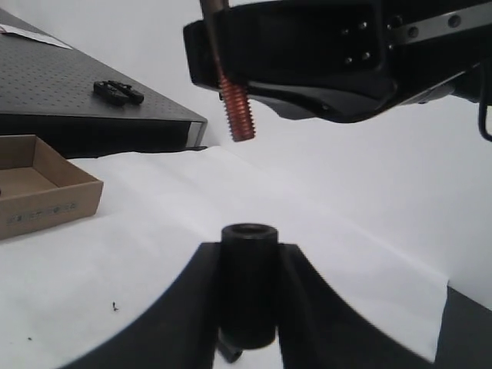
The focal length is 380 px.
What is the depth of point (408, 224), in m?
0.751
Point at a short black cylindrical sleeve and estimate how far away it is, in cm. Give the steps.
Location: (249, 296)
Edges: (249, 223), (249, 349)
Span in the image = 349 − 223 = 126 px
Actual span ≈ 3.5 cm
Depth = focal length × actual span / span in the image = 380 × 3.5 / 126 = 10.6 cm
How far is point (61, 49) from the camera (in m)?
1.158
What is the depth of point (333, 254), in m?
0.639
